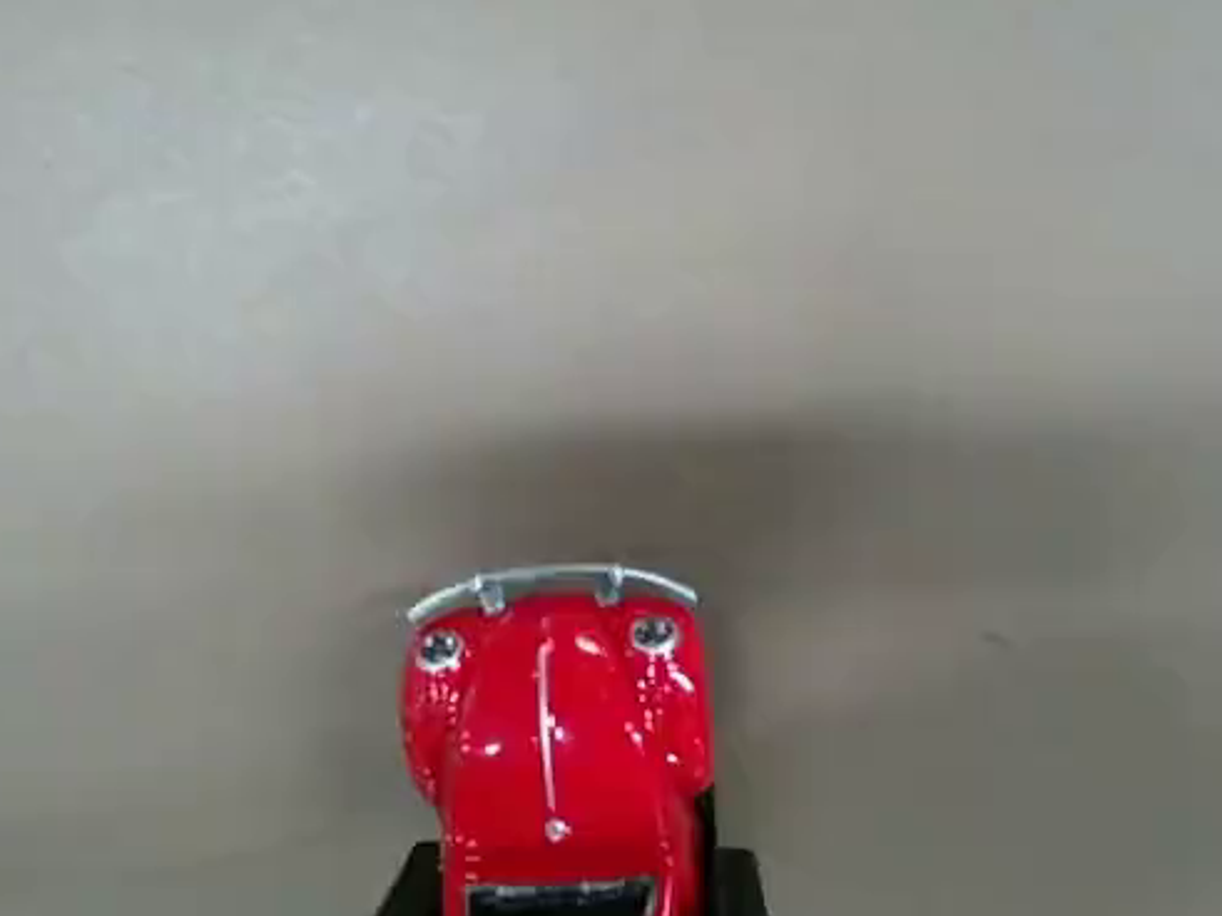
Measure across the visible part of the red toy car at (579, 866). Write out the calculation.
Actual span ≈ 3.5 cm
Edge pixels: (443, 874), (702, 859)
Apparent span = √((702 - 443)² + (874 - 859)²) = 259 px
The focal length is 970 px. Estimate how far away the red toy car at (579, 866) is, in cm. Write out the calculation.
Distance = focal length × actual span / apparent span = 970 × 3.5 / 259 = 13.1 cm
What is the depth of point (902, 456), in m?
0.17
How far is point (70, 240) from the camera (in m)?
0.16
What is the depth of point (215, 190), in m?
0.16
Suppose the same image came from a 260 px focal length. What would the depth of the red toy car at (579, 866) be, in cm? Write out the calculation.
Distance = focal length × actual span / apparent span = 260 × 3.5 / 259 = 3.5 cm
